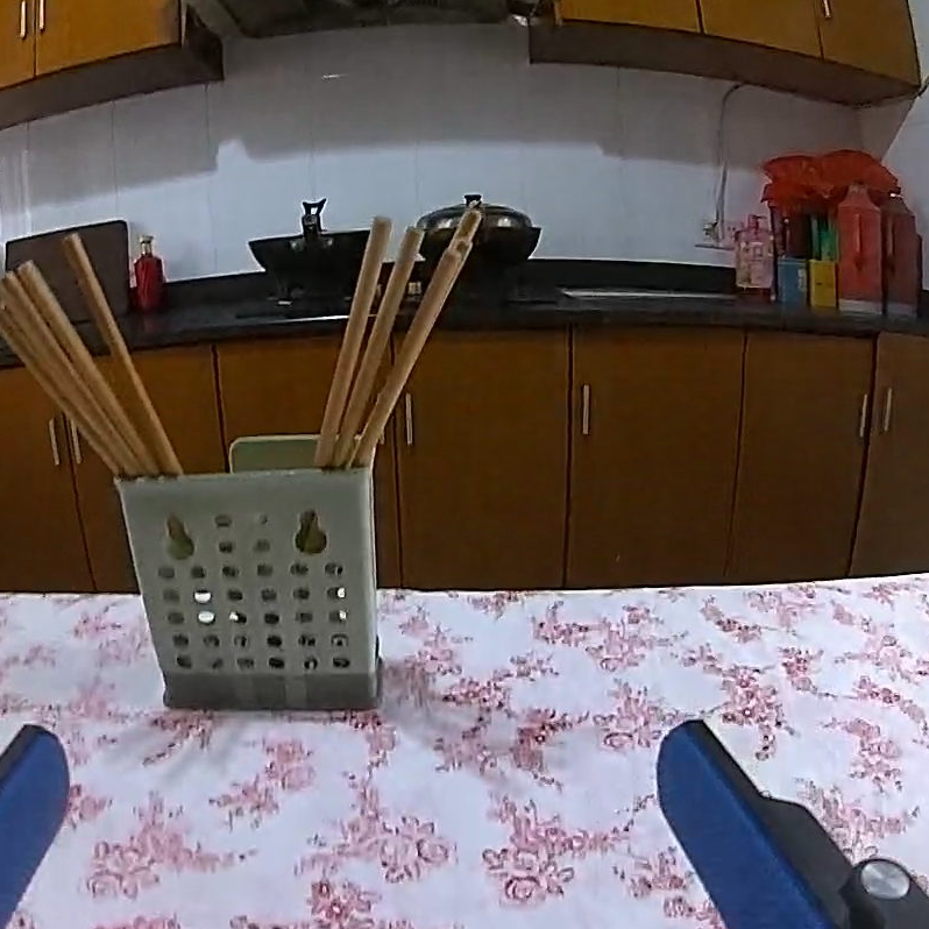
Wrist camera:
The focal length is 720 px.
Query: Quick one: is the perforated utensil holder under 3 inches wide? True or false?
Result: False
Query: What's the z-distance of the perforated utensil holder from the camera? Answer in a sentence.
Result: Relative to the camera, the perforated utensil holder sits at a depth of 14.4 inches.
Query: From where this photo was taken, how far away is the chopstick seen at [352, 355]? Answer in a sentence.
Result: The z-distance from the camera to the chopstick seen at [352, 355] is 11.7 inches.
